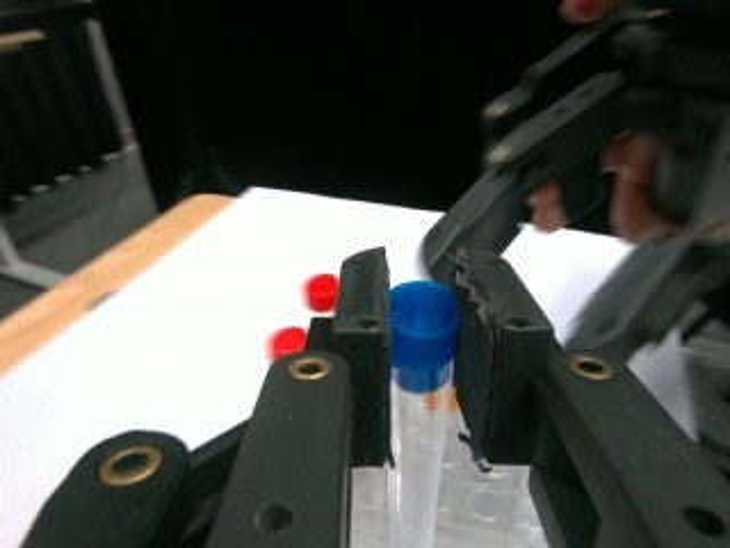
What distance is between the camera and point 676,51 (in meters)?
0.15

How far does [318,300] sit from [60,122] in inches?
96.24

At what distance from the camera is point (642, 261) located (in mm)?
117

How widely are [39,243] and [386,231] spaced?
5.888 ft

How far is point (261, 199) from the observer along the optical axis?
2.115ft

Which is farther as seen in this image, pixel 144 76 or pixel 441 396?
pixel 144 76

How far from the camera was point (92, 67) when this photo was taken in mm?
2276

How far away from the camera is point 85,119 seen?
2306 mm

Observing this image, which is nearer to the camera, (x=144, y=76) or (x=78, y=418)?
(x=78, y=418)

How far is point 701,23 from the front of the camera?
0.15 metres

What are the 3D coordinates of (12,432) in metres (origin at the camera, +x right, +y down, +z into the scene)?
(-0.249, 0.112, 0.351)

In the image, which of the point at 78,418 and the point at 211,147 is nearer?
the point at 78,418

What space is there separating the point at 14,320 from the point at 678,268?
0.56 m

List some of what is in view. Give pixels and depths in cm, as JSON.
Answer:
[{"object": "white bench", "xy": [174, 343], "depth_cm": 42.2}]

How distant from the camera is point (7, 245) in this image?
162.1cm

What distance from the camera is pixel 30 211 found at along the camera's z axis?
208.2 cm

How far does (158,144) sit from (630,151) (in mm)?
1521

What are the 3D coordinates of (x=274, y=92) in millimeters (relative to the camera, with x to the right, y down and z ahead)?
(-227, -458, 1255)
